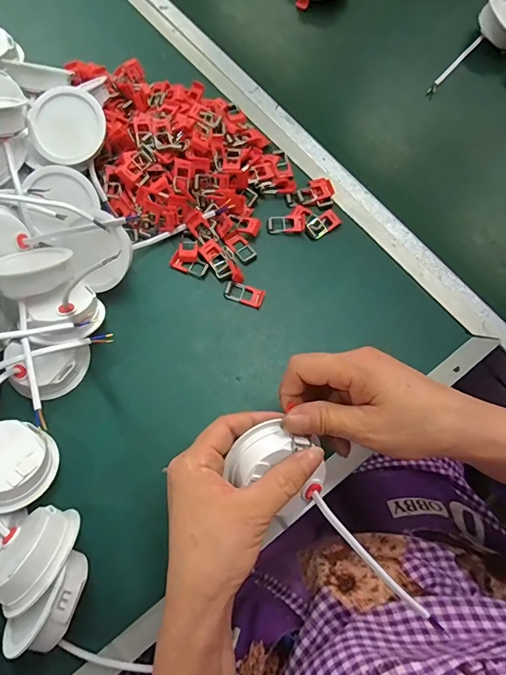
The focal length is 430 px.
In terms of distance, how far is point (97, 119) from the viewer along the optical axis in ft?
1.310

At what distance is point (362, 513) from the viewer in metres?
0.454

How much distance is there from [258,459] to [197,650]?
10.7 cm

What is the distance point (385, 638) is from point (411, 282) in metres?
0.296

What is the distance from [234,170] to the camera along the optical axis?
43.6 cm

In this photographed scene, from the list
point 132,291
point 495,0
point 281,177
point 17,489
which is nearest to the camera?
point 17,489

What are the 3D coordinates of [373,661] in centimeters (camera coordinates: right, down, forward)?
(7.0, 18.9, 25.2)

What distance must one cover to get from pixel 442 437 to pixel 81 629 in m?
0.277

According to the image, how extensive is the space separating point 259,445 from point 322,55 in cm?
53.5

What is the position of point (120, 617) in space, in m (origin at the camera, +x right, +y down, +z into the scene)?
(-0.097, 0.205, 0.303)

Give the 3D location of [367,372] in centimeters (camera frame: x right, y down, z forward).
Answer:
(6.9, 2.2, 26.7)

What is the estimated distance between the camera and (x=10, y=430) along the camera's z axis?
32.4 cm

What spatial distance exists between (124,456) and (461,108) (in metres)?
0.537

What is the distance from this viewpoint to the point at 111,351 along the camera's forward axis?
0.380 meters

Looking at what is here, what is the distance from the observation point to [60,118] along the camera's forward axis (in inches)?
15.66

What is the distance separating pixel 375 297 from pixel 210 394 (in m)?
0.186

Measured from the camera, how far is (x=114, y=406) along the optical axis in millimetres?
366

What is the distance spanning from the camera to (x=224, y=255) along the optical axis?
413mm

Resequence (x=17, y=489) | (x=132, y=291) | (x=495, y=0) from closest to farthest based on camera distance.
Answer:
(x=17, y=489)
(x=132, y=291)
(x=495, y=0)

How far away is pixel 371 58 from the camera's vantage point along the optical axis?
22.56 inches

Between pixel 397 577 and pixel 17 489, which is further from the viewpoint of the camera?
pixel 397 577

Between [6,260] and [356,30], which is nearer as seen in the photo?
[6,260]

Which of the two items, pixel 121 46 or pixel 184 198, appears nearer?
pixel 184 198
